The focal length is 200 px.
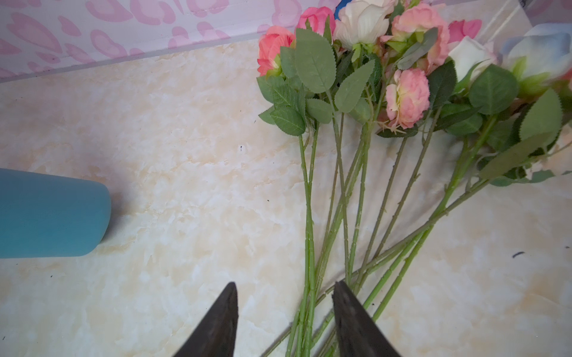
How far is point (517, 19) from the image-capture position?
1.037 ft

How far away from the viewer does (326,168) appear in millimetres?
290

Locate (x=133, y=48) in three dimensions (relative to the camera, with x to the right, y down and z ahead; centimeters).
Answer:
(-31.8, -26.0, 42.4)

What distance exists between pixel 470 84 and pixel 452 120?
0.187 feet

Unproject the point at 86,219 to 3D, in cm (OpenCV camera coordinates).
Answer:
(-25.3, 4.8, 25.6)

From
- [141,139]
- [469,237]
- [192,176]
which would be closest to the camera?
[469,237]

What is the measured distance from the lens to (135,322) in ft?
0.867

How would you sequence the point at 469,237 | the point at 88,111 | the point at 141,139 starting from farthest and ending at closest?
the point at 88,111, the point at 141,139, the point at 469,237

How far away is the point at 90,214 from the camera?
10.26 inches

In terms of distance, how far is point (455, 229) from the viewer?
24.5cm

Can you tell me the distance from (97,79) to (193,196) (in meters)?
0.341

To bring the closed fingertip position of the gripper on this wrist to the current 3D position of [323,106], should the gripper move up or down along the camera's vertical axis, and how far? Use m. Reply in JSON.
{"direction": "up", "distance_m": 0.134}

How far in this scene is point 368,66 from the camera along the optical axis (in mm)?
218

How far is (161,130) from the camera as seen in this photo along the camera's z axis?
34.9 cm

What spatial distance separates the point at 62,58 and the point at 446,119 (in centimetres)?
74.0

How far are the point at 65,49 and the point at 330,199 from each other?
0.621 meters

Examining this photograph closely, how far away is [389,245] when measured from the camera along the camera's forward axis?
249mm

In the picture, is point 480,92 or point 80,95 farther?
point 80,95

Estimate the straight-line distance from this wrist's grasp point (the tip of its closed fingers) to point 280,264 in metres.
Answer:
0.175

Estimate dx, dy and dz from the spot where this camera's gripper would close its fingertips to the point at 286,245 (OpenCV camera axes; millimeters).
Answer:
(4, 32, 173)

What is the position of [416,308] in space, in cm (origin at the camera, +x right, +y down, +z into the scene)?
(15.1, 13.8, 22.7)

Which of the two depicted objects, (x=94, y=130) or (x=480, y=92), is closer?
(x=480, y=92)

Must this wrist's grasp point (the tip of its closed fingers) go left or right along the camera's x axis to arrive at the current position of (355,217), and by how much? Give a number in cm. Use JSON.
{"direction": "right", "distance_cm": 9.6}

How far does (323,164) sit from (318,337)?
0.656 feet

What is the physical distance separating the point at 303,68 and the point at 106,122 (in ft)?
1.250

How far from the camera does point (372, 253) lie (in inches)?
9.82

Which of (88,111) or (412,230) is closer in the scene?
(412,230)
